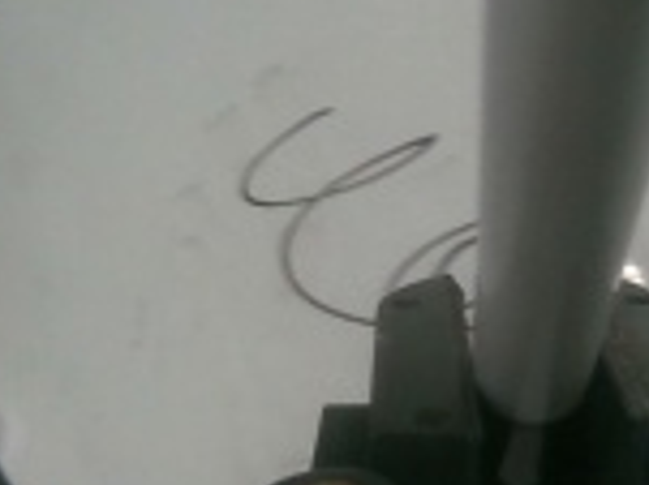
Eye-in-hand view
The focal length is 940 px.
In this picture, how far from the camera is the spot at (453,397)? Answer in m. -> approximately 0.081 m
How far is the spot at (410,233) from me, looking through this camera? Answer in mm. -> approximately 144 mm
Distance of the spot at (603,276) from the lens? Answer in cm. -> approximately 6.9 cm
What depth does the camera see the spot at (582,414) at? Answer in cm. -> approximately 8.5 cm
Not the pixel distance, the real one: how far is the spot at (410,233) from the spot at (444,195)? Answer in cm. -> approximately 0.8 cm
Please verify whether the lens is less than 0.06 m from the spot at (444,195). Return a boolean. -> false
